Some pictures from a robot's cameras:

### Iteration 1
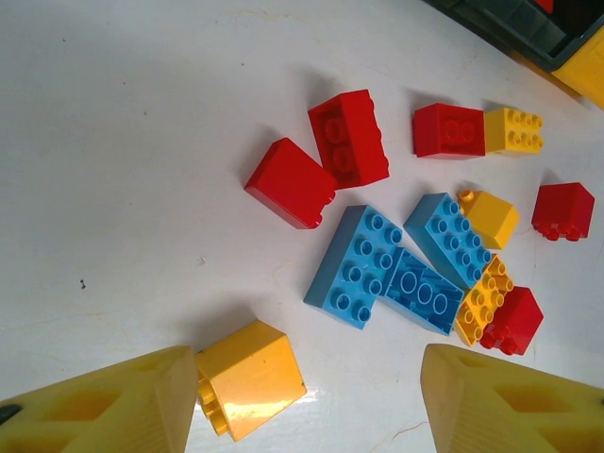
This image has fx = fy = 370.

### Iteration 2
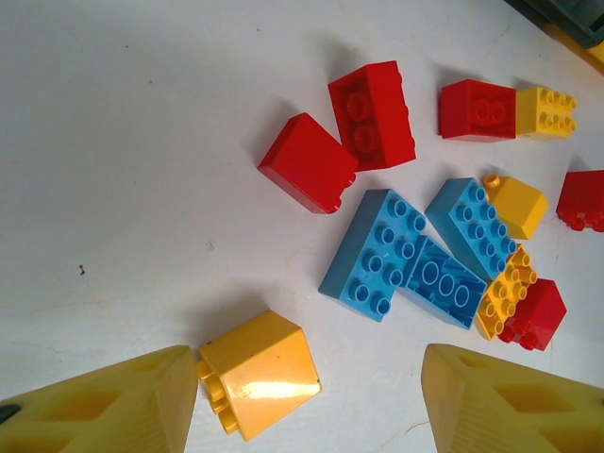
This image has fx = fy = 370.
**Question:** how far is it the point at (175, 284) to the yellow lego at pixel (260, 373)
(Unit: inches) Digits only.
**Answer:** 2.0

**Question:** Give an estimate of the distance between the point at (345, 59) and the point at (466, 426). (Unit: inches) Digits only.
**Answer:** 7.1

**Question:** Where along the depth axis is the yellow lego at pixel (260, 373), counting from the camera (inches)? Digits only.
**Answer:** 5.7

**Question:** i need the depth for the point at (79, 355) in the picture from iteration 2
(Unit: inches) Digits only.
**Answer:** 5.6

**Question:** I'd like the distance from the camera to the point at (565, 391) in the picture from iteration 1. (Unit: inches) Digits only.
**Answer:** 2.6

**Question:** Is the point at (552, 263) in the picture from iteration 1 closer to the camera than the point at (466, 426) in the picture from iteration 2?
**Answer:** Nope

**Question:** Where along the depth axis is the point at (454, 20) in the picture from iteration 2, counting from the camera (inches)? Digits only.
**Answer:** 9.3

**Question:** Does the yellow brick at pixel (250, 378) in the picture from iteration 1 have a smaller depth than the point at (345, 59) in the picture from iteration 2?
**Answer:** Yep

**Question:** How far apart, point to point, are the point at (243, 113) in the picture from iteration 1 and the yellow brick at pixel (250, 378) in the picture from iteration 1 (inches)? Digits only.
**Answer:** 5.0

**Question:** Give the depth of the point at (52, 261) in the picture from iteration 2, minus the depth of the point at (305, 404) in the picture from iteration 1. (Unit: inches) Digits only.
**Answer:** -2.8

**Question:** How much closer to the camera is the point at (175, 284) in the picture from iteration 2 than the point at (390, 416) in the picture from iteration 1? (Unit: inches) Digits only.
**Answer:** 3.2

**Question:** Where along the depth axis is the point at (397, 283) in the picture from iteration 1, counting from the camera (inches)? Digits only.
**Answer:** 8.6

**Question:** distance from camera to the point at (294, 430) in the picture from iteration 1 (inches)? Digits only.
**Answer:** 8.1

